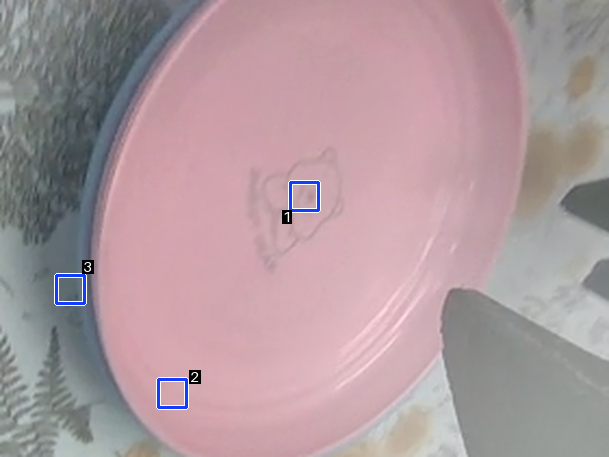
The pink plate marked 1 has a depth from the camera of 12.5 inches.
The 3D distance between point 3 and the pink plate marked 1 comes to 3.6 inches.
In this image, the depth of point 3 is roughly 11.0 inches.
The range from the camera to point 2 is 11.2 inches.
